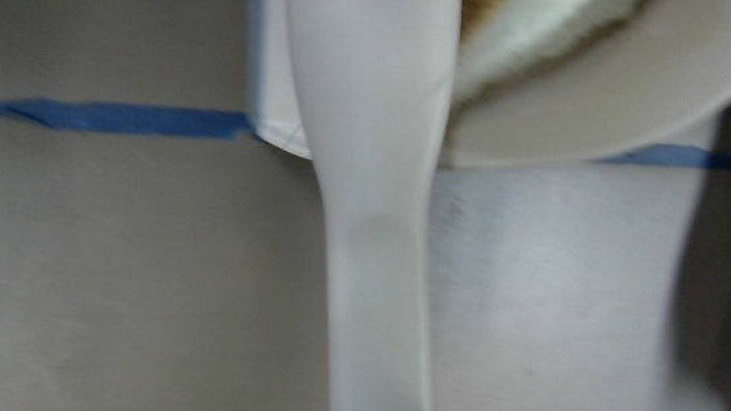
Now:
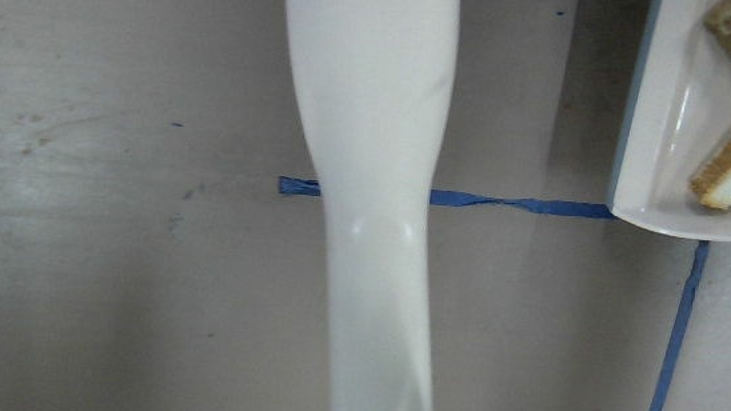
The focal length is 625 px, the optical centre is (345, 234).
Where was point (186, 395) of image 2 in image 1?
out of view
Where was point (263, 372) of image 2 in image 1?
out of view
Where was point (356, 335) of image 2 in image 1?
moved
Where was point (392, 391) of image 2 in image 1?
moved
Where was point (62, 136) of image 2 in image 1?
out of view
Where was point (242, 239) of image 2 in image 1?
out of view
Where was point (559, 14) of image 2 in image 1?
out of view
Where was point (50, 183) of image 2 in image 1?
out of view
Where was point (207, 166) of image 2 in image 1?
out of view
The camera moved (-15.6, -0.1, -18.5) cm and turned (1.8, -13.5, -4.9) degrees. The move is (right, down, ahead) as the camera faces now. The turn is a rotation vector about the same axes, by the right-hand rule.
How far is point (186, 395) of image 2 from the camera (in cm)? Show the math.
In image 1: out of view, so can't triangulate
Depth by eye ≈ 44.1 cm
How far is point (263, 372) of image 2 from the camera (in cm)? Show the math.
In image 1: out of view, so can't triangulate
Depth by eye ≈ 43.9 cm
